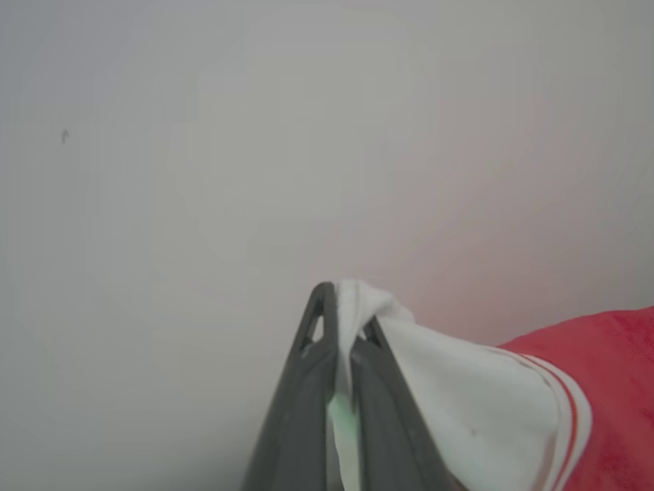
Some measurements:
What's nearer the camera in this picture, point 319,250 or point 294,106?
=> Point 294,106
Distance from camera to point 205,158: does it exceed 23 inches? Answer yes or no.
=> No
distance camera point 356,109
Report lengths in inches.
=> 8.9 inches
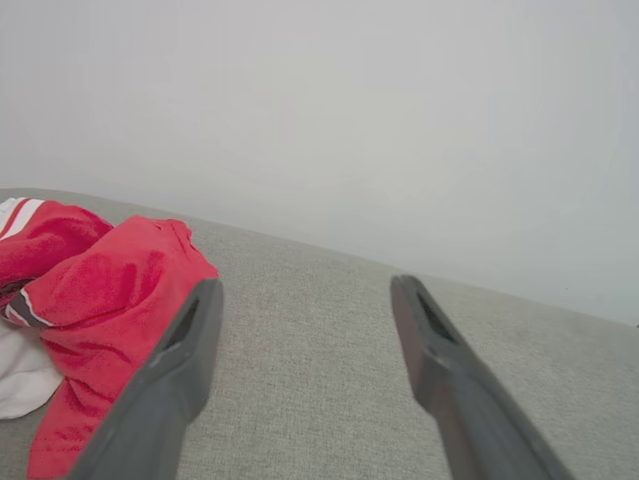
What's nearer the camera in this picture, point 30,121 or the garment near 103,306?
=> The garment near 103,306
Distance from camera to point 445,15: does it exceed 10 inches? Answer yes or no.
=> Yes
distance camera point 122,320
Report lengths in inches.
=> 8.6 inches
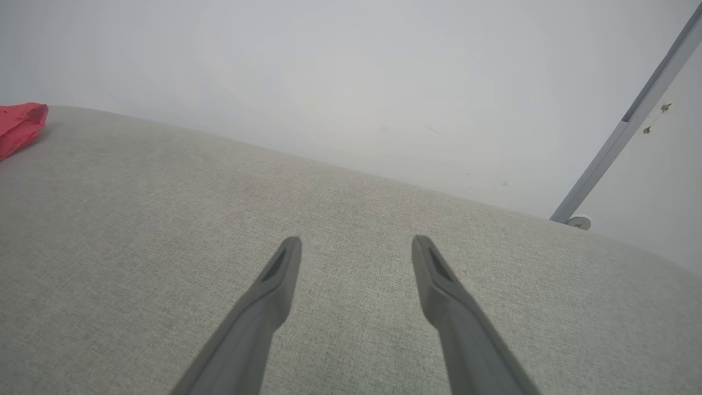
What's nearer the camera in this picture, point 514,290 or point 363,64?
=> Point 514,290
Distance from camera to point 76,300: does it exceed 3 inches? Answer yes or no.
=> Yes
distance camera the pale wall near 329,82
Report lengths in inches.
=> 17.5 inches
